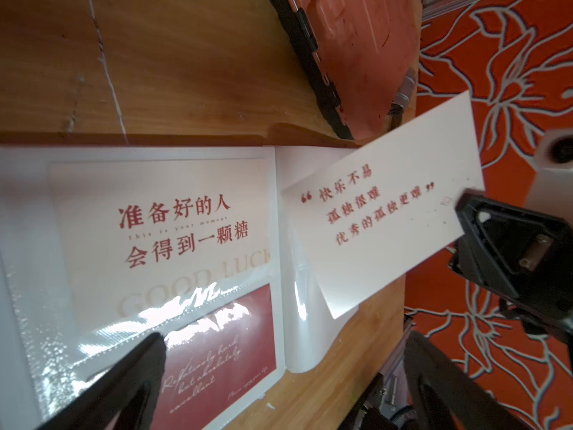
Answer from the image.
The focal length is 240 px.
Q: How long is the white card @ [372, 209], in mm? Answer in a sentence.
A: That's around 154 mm.
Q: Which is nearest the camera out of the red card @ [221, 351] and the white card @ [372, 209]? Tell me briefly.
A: Going with the white card.
